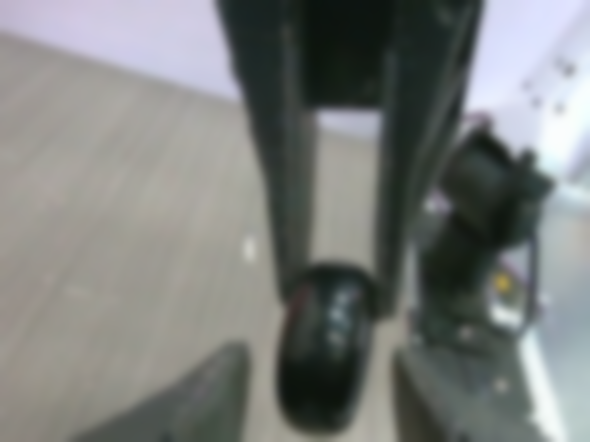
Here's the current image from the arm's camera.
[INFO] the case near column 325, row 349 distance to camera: 12.3 cm
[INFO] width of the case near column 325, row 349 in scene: 2.3 cm
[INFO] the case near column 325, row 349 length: 4.5 cm
